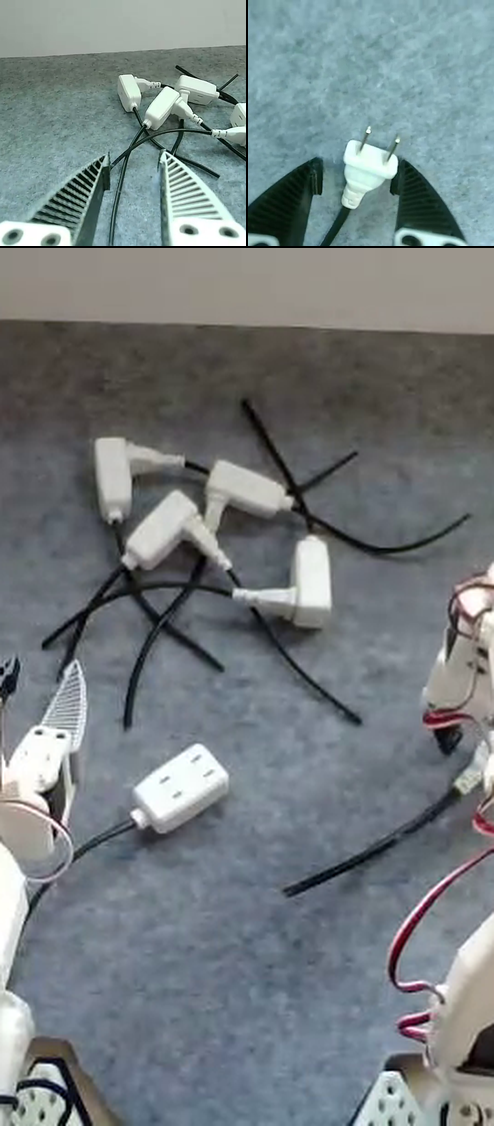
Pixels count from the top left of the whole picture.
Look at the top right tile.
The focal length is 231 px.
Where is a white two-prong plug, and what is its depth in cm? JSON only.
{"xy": [369, 165], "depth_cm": 10.6}
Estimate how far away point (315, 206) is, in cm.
12.8
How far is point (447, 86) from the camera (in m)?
0.095
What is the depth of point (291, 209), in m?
0.090
